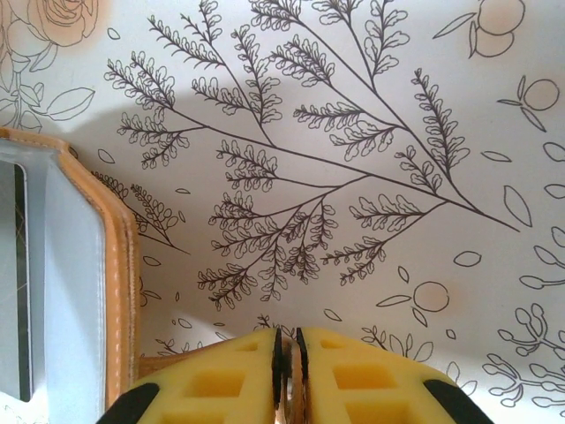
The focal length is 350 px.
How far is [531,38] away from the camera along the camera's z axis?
0.076 meters

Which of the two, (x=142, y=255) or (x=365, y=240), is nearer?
(x=365, y=240)

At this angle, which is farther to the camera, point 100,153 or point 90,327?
point 100,153

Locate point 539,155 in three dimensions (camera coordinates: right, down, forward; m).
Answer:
(0.060, -0.013, 0.080)

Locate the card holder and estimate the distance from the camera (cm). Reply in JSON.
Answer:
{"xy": [119, 291], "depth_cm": 7.9}

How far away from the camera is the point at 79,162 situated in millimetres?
108

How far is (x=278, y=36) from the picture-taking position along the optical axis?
9.0 cm

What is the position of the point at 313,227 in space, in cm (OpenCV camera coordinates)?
(0.8, 0.4, 9.7)

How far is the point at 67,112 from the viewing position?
11.2 cm

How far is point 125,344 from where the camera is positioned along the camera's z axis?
0.080 metres

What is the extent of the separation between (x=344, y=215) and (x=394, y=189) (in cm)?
1.5

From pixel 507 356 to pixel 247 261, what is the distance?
75 millimetres

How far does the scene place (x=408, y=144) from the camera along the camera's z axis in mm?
87

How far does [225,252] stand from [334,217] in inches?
1.39

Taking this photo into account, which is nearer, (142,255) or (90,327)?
(90,327)

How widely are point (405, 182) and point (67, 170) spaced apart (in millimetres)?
93

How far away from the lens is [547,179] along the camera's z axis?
0.080m

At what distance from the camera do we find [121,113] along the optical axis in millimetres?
106
